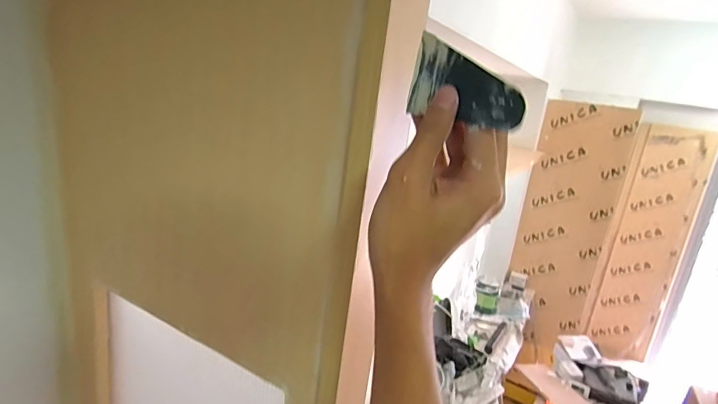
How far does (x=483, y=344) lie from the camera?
2525 mm

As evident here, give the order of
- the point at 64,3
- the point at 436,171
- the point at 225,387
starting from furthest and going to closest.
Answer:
the point at 225,387 → the point at 64,3 → the point at 436,171

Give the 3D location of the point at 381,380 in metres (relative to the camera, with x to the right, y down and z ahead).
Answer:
(0.015, 0.118, 0.275)

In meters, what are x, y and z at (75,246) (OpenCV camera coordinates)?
(-0.435, 0.069, 0.640)

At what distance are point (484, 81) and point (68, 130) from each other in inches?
24.14

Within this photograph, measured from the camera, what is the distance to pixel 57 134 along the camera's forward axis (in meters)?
0.611

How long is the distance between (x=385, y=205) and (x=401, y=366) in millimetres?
103

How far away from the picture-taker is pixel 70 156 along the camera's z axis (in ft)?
2.007

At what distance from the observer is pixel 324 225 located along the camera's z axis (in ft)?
1.272

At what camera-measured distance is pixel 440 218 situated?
249 mm

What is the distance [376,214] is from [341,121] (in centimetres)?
12.8

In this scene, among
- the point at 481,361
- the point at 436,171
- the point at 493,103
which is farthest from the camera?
the point at 481,361

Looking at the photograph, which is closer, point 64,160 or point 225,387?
point 64,160

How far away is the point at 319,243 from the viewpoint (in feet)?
1.292

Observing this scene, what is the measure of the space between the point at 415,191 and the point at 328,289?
18.2 centimetres

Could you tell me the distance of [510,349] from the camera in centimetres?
262.3

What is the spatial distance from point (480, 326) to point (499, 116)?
274.8 centimetres

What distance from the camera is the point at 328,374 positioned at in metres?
0.405

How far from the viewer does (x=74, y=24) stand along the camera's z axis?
0.563m

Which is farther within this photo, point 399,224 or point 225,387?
point 225,387

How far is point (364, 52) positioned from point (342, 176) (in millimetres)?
102

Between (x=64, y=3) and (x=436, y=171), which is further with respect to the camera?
(x=64, y=3)

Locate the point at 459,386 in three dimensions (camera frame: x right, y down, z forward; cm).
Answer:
(50.6, 92.3, 209.2)
